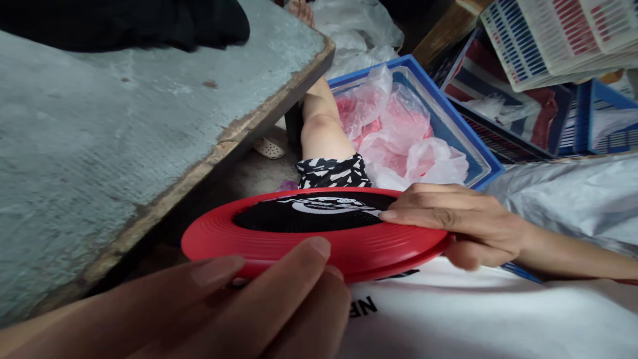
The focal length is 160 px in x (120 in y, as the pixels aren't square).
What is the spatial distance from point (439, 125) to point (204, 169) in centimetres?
98.6

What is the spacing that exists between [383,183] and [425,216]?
0.287m

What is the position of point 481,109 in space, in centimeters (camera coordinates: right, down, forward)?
(102.7, -58.2, 91.2)

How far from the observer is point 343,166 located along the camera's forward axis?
39.2 centimetres

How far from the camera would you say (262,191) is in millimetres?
929

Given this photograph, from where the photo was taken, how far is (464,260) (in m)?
0.092

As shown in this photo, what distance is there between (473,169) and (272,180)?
1101 mm

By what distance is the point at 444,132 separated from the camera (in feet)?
2.513

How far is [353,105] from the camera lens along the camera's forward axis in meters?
0.579

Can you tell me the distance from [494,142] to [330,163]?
107.0 cm

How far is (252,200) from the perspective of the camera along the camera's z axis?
0.963 ft

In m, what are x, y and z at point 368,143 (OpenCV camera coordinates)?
(0.163, -0.156, 0.507)

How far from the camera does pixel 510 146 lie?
0.801 m

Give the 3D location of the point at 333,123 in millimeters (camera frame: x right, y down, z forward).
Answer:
(39, -200, 431)

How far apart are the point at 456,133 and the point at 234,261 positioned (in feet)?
3.251

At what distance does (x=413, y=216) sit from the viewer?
0.115 metres

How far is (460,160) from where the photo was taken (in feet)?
1.691

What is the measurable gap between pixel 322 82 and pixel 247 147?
427 mm
